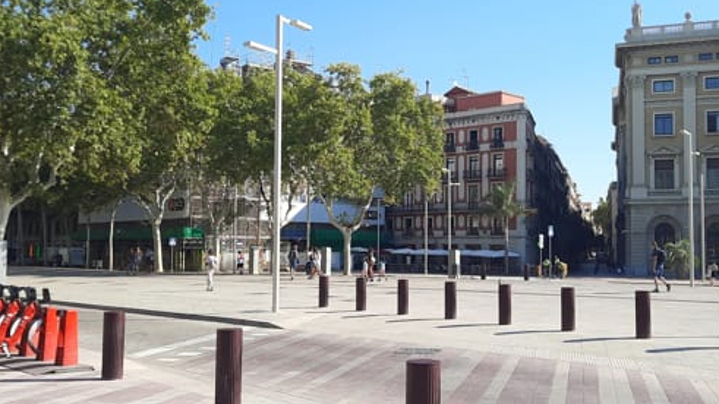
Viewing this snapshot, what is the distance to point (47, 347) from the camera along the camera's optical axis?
11.6 meters

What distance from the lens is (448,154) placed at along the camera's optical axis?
229ft

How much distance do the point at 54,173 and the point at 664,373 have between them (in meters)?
24.7

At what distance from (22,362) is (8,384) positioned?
63.2 inches

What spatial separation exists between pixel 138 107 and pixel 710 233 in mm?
47812

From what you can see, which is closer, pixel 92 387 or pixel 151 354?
pixel 92 387

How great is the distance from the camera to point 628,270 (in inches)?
2315

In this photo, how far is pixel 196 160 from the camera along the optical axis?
47725mm

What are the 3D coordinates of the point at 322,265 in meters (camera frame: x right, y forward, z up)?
(-1.83, 38.58, -3.26)

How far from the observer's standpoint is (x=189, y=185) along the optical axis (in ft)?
178

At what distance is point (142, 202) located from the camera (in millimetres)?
51320

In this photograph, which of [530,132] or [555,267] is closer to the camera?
[555,267]

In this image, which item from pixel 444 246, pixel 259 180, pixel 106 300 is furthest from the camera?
pixel 444 246

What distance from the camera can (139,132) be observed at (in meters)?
29.1

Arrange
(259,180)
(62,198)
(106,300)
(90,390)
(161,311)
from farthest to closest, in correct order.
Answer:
(62,198) → (259,180) → (106,300) → (161,311) → (90,390)

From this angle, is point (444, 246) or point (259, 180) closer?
point (259, 180)

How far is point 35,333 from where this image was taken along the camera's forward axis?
11937 millimetres

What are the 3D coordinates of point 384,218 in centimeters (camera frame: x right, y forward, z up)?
(252, 7353, -165)

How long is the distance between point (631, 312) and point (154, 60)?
61.7ft

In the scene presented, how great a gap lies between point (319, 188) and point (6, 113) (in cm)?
2085

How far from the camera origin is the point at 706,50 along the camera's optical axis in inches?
2318

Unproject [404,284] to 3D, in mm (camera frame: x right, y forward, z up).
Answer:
(1130, 18278, -2028)

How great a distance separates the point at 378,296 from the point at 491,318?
25.7 feet
